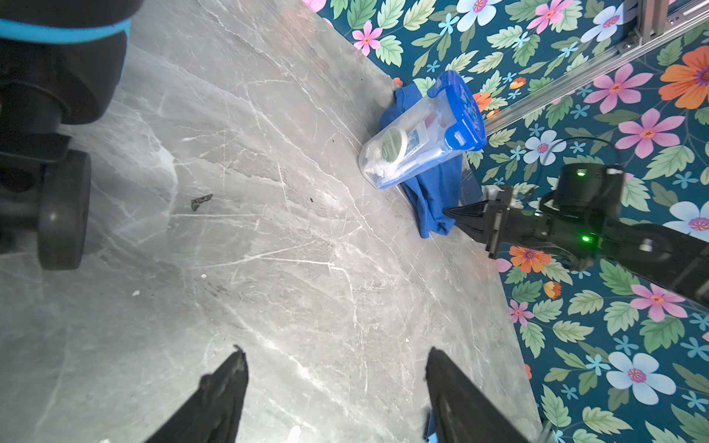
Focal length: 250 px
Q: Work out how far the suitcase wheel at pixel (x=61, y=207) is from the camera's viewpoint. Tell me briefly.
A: Approximately 107mm.
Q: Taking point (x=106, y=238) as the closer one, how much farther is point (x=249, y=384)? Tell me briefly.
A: by 31mm
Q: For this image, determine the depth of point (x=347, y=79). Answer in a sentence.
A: It's roughly 407mm from the lens.
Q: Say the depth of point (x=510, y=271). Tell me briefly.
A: 681mm from the camera.
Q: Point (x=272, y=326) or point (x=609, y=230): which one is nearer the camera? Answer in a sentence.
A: It looks like point (x=272, y=326) is nearer.
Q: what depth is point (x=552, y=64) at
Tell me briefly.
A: Maybe 588mm.
